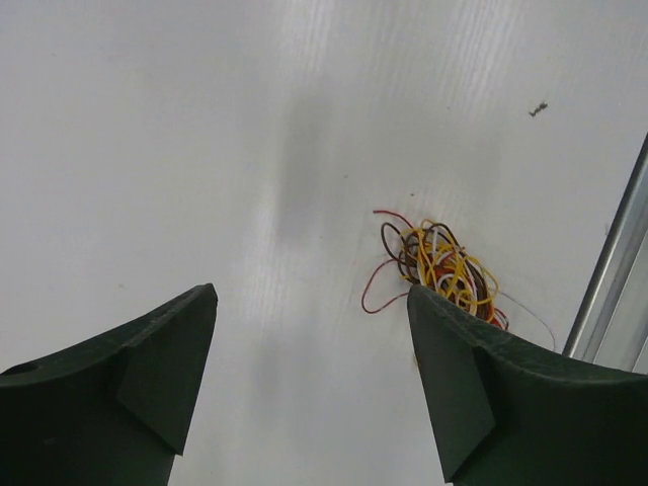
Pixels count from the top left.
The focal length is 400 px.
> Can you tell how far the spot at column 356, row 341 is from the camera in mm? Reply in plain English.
The camera sees the spot at column 356, row 341 at a depth of 285 millimeters.
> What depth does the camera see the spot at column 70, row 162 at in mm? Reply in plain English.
The spot at column 70, row 162 is at a depth of 258 millimeters.
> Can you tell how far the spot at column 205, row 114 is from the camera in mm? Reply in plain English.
From the viewpoint of this photo, the spot at column 205, row 114 is 249 millimeters away.
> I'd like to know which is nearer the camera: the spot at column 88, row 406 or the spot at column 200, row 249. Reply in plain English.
The nearer to the camera, of the spot at column 88, row 406 and the spot at column 200, row 249, is the spot at column 88, row 406.
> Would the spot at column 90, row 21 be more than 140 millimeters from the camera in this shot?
Yes
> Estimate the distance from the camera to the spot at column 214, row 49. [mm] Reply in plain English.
The depth at the spot at column 214, row 49 is 240 millimeters.
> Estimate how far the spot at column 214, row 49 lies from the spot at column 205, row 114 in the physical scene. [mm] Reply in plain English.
The straight-line distance between the spot at column 205, row 114 and the spot at column 214, row 49 is 39 millimeters.
